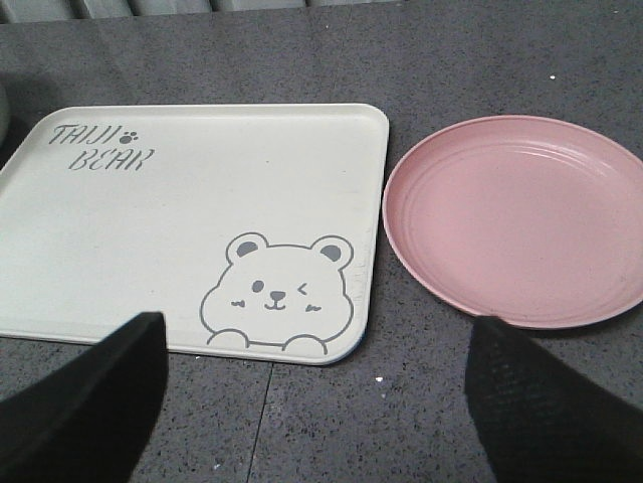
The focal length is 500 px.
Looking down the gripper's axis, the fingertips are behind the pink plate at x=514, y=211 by 27 cm.
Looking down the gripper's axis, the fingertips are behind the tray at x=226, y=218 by 30 cm.
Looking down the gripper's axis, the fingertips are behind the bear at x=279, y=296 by 23 cm.
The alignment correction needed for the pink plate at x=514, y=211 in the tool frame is 15 cm right and 6 cm down.
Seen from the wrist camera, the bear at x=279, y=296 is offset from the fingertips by 3 cm left.
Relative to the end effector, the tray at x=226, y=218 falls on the left.
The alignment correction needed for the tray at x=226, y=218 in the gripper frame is 8 cm left and 8 cm down.
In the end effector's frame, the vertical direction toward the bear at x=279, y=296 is down.
